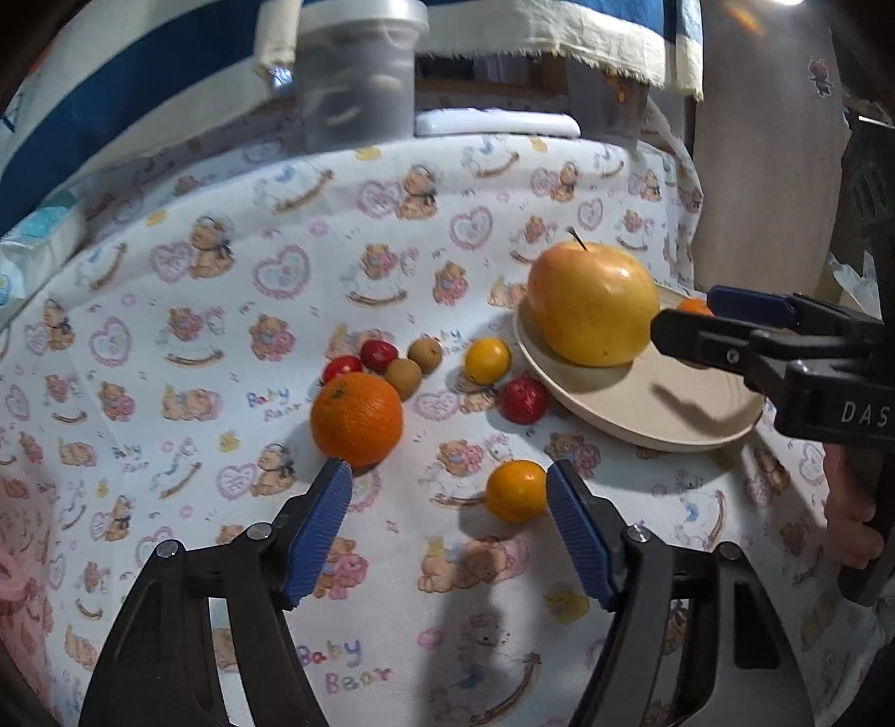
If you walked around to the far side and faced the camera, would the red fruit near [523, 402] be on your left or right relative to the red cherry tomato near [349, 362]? left
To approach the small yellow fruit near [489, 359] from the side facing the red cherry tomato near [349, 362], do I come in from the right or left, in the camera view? left
